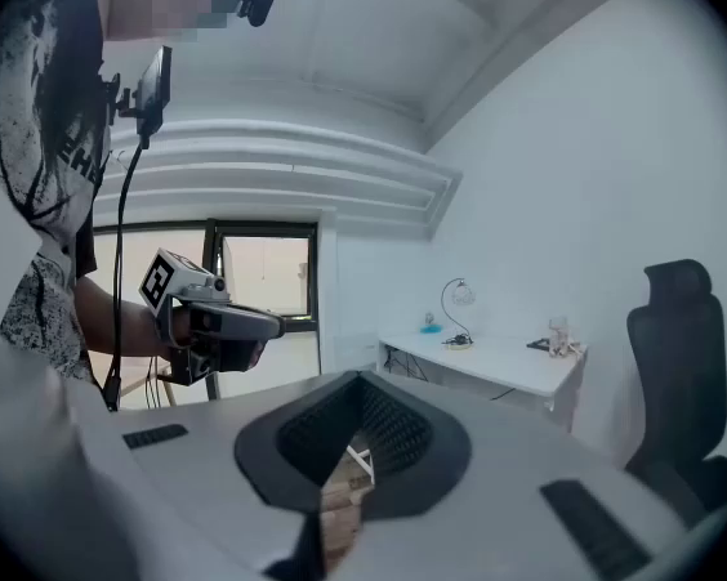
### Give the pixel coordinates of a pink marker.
no pink marker in this image

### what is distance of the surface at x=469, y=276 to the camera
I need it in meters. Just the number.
1.34

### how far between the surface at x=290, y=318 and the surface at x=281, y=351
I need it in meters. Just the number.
0.26

